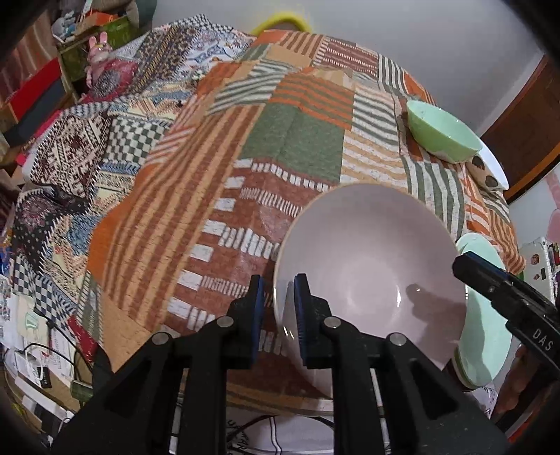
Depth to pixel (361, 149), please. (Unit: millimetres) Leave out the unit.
234

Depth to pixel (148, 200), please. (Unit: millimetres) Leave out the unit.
200

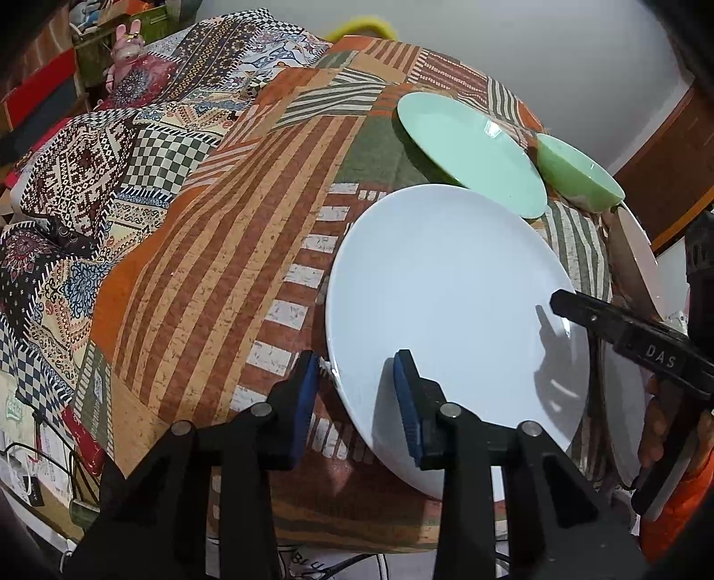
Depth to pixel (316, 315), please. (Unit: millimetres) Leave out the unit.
131

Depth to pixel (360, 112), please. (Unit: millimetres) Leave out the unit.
225

